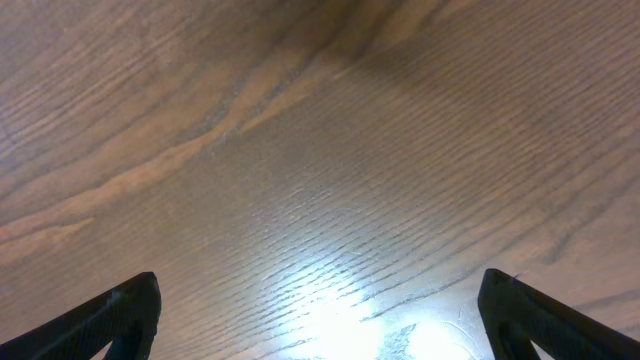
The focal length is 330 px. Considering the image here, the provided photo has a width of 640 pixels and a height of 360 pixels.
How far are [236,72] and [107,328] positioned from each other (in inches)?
7.47

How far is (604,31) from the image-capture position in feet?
0.650

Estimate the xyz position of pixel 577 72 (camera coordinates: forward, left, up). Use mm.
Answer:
(202, -164, 67)

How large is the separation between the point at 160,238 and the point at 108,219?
0.150 feet

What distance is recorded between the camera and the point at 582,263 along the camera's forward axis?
0.215m

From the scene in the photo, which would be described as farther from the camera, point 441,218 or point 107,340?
point 441,218

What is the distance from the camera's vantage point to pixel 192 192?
243mm

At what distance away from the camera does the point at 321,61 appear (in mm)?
221

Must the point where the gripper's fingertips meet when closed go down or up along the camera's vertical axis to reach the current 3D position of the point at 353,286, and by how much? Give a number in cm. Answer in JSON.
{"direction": "down", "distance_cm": 4.4}

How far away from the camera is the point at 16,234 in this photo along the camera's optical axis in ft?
0.873

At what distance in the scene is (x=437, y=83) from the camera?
21.4 cm

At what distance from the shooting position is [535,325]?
69 millimetres

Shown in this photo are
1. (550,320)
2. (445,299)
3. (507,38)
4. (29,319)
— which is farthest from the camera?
(29,319)

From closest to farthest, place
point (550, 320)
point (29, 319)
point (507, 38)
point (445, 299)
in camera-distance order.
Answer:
point (550, 320) → point (507, 38) → point (445, 299) → point (29, 319)

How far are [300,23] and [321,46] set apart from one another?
0.070 feet

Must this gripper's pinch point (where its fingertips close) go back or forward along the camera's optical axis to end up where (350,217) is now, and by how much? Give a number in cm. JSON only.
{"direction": "forward", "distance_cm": 13.6}

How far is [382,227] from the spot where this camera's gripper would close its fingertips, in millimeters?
141

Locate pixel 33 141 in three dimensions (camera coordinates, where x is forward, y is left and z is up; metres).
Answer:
(0.255, 0.225, 0.029)

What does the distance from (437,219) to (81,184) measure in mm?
272

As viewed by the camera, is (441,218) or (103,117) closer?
(441,218)

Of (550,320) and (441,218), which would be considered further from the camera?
(441,218)

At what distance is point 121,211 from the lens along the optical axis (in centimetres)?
25.2

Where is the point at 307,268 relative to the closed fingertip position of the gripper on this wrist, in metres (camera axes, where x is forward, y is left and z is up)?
(0.144, 0.007, -0.031)

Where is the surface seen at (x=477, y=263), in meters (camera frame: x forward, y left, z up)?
(0.223, -0.111, -0.059)

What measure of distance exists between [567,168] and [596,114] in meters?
0.037

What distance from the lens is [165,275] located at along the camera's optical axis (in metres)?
0.253

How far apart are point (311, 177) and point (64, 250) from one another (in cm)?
21.3
